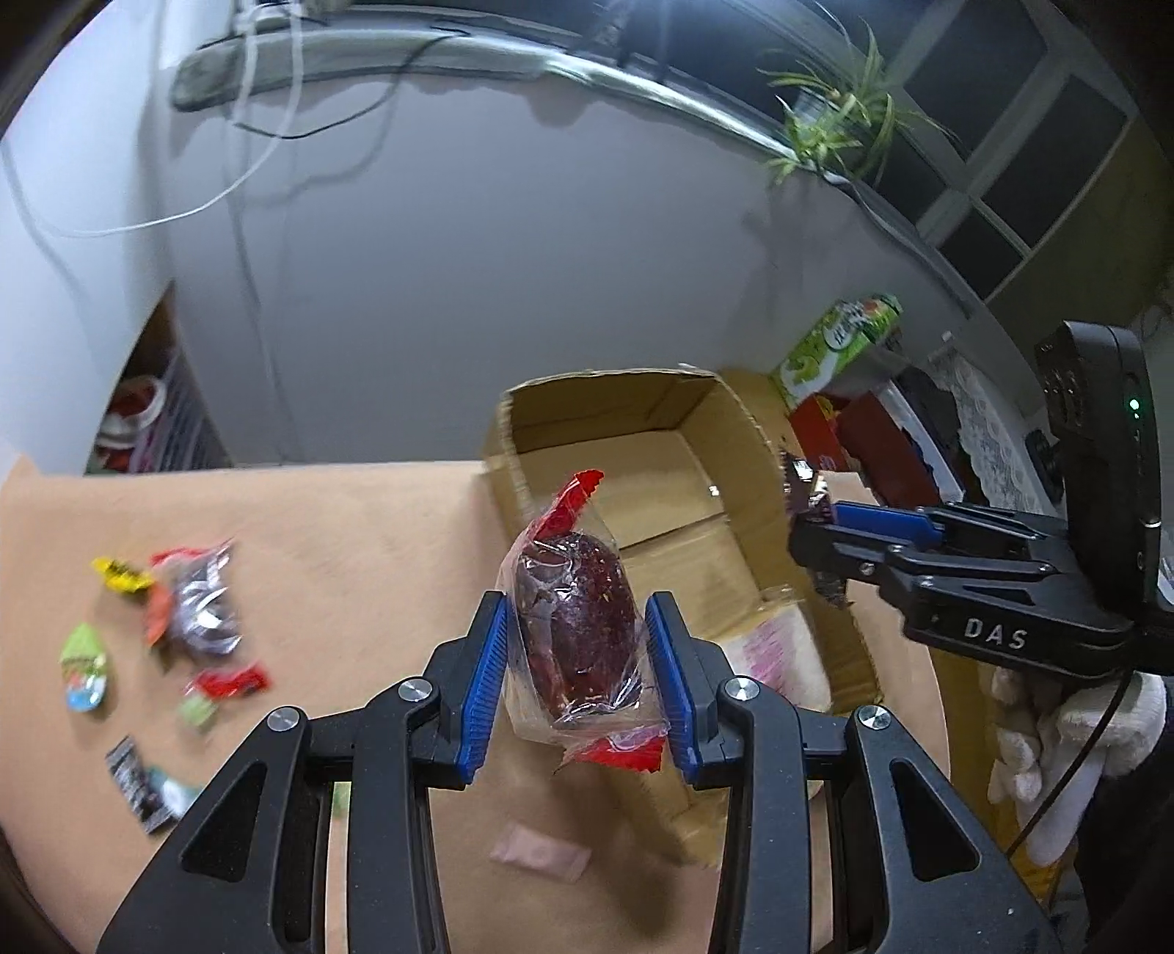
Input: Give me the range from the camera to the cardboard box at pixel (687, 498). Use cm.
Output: 30.8 cm.
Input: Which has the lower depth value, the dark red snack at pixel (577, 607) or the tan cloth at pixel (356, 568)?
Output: Pretty sure it's the dark red snack.
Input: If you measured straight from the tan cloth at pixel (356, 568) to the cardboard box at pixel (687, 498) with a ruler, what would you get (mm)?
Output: Roughly 216 mm in a straight line.
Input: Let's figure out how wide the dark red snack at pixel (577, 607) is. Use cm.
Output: About 3.0 cm across.
